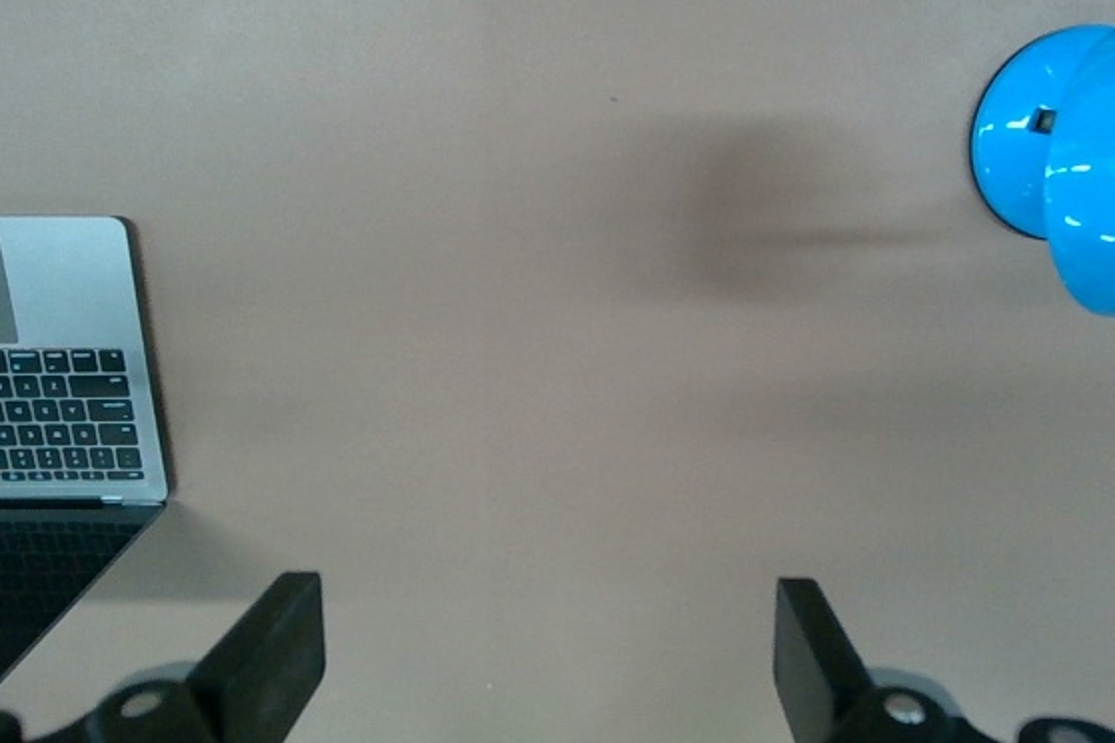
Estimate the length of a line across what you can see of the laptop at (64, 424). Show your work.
Actual size ≈ 25.0 cm
Edges: (64, 218), (64, 610)
Size in the image = 610 − 218 = 392 px
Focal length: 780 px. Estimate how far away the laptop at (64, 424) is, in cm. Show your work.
Depth = focal length × actual size ÷ size in the image = 780 × 25.0 ÷ 392 = 49.7 cm
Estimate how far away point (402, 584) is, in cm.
59.4
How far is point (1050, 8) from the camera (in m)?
0.499
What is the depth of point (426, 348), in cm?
54.7
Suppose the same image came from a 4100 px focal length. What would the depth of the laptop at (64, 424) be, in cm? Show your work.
Depth = focal length × actual size ÷ size in the image = 4100 × 25.0 ÷ 392 = 261.5 cm
